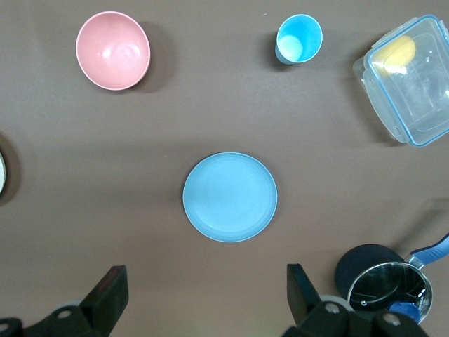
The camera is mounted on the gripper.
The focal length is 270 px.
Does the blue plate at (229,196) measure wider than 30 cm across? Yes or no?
no
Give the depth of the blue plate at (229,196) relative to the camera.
60.1 cm
